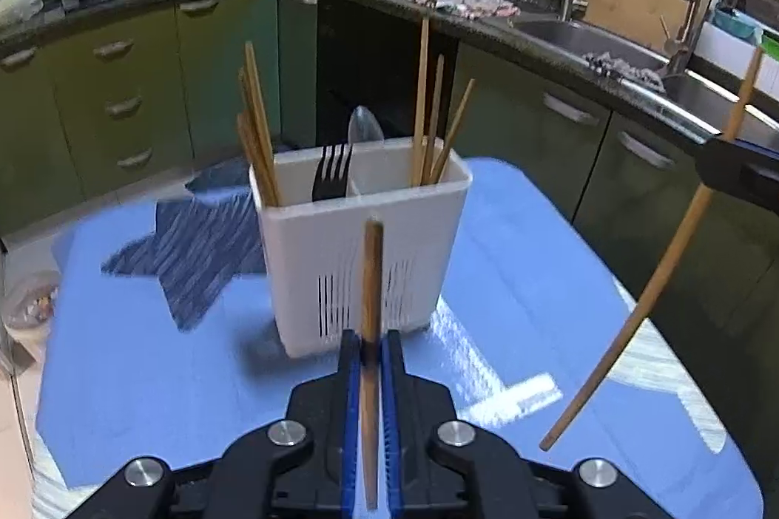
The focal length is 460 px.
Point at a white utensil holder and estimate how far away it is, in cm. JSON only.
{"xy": [313, 243], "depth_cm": 28.4}
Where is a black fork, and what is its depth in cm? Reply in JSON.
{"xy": [329, 183], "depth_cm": 33.0}
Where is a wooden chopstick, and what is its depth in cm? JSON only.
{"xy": [703, 197], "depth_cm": 14.1}
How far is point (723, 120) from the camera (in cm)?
68.9
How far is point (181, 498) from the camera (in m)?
0.07
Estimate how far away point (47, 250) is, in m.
1.40
